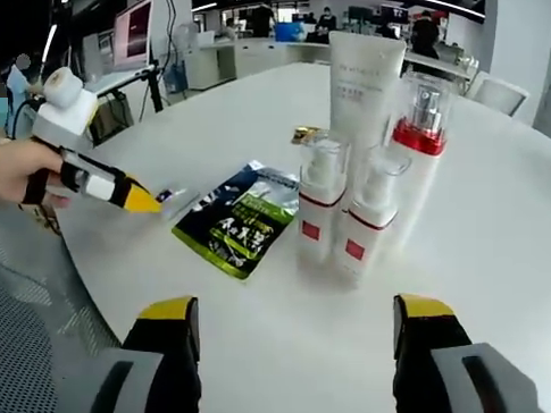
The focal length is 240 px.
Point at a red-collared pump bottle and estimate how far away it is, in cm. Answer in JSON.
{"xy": [325, 150], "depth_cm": 14.5}
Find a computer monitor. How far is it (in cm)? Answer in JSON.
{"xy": [131, 45], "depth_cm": 54.7}
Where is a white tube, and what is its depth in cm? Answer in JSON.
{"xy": [365, 61], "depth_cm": 14.7}
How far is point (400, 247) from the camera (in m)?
0.214
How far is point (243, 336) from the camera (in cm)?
16.4
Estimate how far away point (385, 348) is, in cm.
15.1
